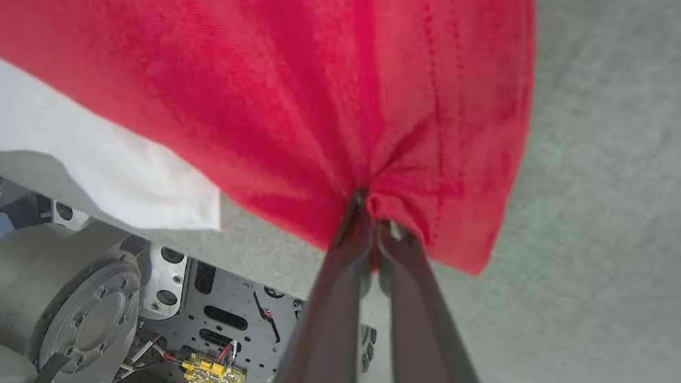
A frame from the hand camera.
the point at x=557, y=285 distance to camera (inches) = 4.3
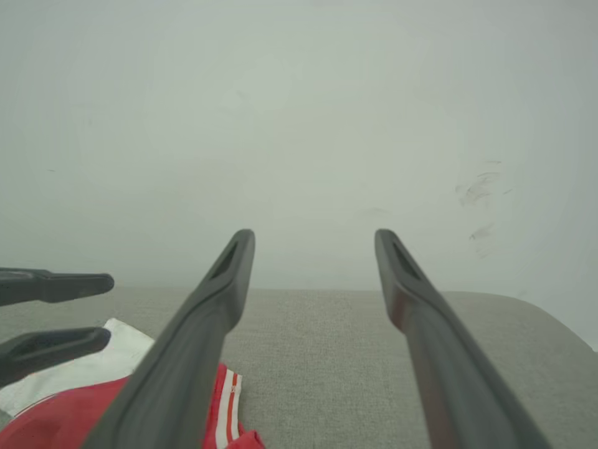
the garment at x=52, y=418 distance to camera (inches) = 7.8
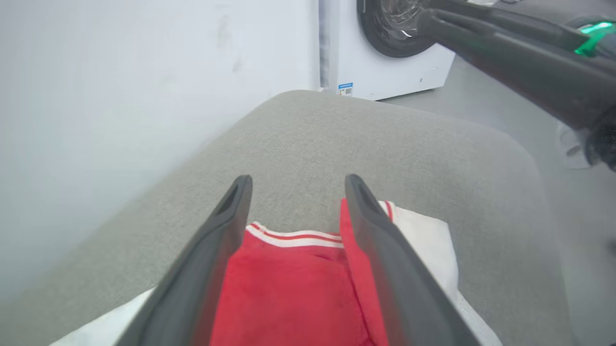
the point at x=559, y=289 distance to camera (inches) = 8.4
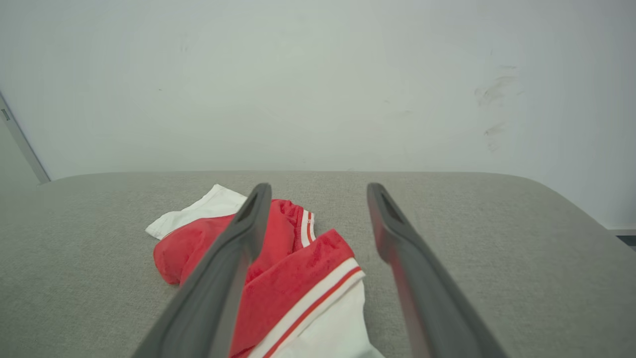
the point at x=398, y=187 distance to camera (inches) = 15.7
